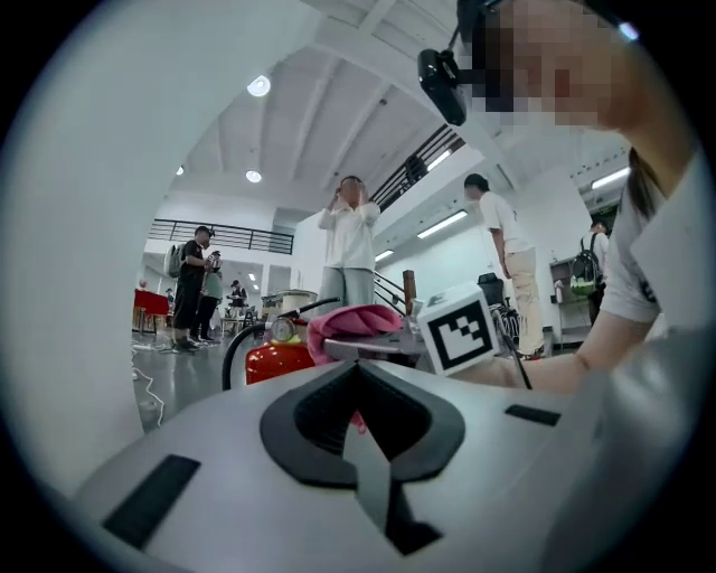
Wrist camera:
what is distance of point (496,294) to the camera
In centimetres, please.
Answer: Approximately 243.8 centimetres.
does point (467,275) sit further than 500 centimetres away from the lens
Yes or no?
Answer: No.
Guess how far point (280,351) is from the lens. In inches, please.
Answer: Approximately 8.3 inches.
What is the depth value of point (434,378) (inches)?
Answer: Approximately 3.0 inches.
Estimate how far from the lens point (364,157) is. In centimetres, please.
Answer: Approximately 438.3 centimetres.
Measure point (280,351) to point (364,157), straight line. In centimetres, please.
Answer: Approximately 571.9 centimetres.
